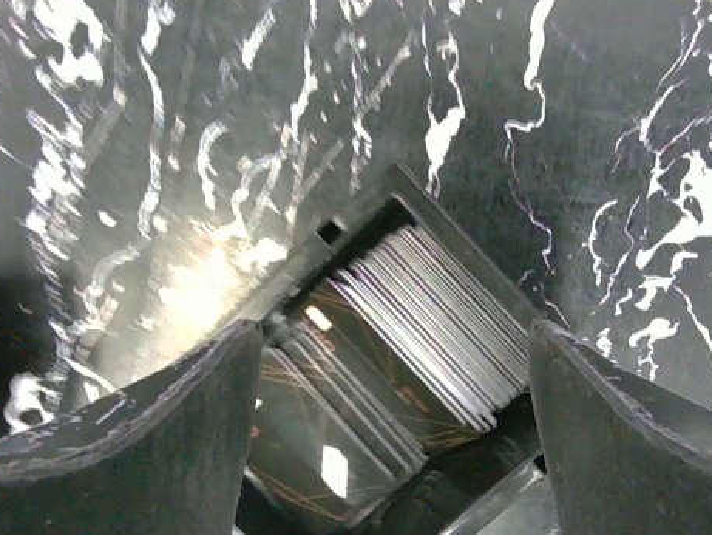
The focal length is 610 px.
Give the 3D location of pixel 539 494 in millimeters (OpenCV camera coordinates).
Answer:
(90, 111, 292)

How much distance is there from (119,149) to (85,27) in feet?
0.201

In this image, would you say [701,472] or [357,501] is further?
[357,501]

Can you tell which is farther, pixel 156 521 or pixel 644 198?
pixel 644 198

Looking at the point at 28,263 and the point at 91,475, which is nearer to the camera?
the point at 91,475

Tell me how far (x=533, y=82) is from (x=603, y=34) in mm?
38

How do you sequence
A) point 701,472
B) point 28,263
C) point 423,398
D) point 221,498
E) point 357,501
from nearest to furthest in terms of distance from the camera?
point 701,472
point 221,498
point 423,398
point 357,501
point 28,263

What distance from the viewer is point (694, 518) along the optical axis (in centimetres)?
6.3

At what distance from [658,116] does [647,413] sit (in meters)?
0.228

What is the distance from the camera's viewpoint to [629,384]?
0.097m

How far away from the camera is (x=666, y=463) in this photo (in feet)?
0.227

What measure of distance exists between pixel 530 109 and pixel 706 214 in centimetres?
9.6

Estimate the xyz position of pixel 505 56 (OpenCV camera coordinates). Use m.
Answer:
(0.070, -0.099, 0.276)

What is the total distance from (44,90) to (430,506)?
268mm

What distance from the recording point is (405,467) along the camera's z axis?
0.935ft

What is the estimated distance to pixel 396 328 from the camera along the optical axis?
264 mm

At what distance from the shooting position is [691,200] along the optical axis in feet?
0.885

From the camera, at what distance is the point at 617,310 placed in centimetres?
27.9

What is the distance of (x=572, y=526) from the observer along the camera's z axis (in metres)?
0.109

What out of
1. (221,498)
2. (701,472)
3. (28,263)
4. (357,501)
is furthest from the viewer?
(28,263)

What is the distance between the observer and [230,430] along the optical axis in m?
0.123

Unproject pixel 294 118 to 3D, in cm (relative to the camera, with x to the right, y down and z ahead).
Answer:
(-2.9, -7.2, 29.2)

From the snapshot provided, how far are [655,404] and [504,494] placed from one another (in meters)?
0.141
